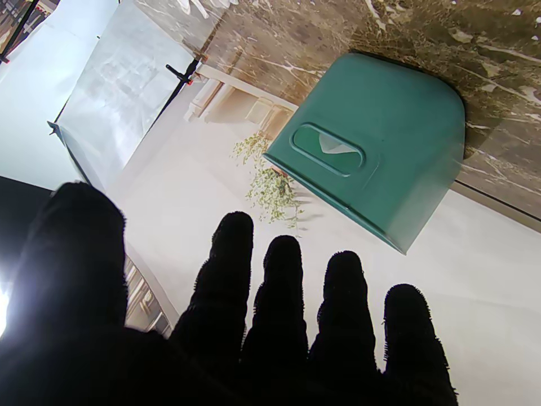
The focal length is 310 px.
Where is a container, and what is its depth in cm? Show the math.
Location: (371, 147)
Edge pixels: (332, 206), (424, 74)
Size in the image = √((424 - 332)² + (206 - 74)²) = 161 px
Actual size ≈ 14.6 cm
Depth = focal length · actual size / size in the image = 310 · 14.6 / 161 = 28.1 cm
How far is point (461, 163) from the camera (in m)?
0.397
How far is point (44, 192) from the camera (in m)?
3.319
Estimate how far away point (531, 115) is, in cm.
24.6
